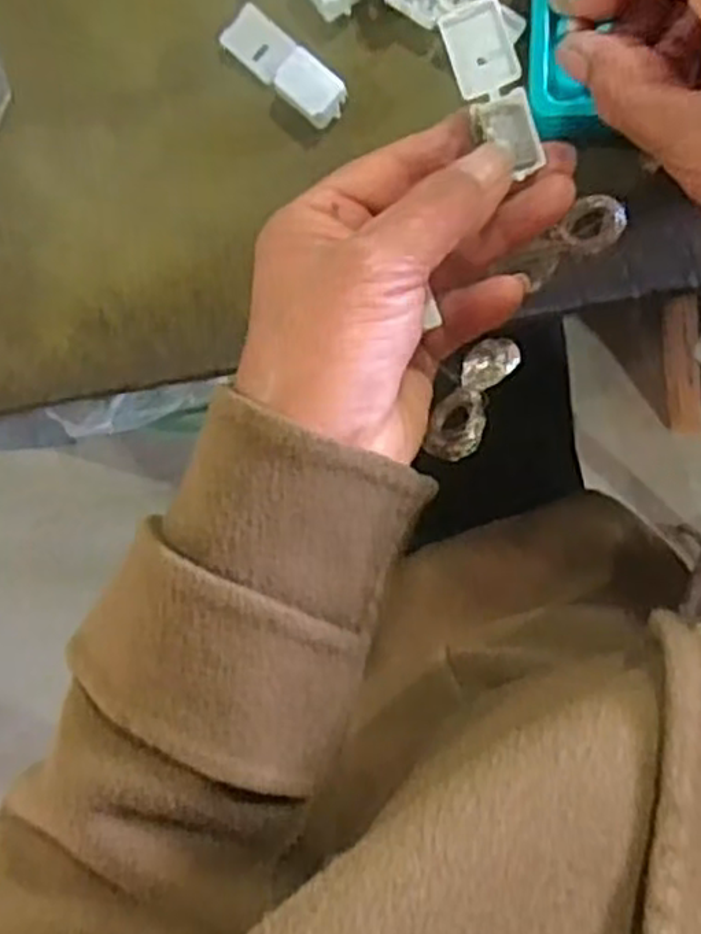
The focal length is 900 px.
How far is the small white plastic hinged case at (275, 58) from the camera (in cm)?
34.4
